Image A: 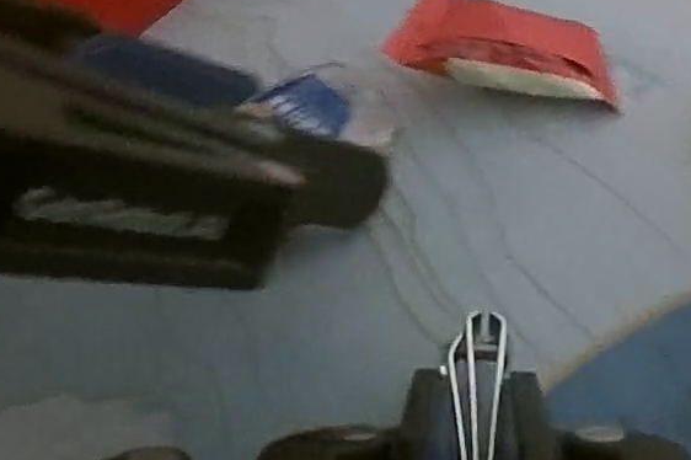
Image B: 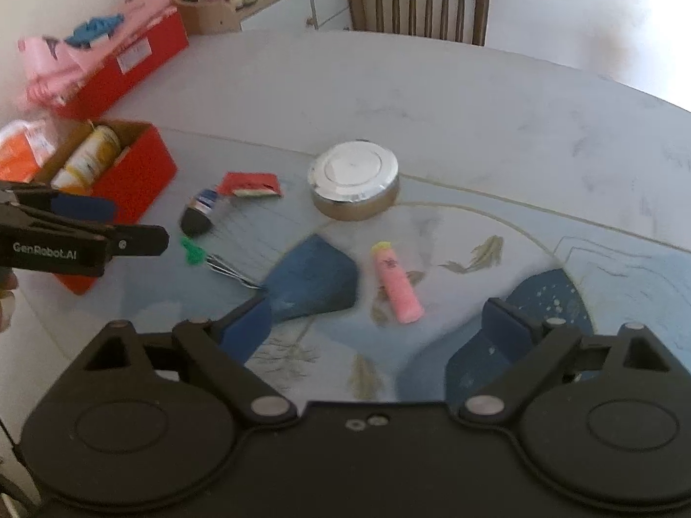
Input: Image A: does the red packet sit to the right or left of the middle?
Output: Right.
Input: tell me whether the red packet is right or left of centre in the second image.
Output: Left.
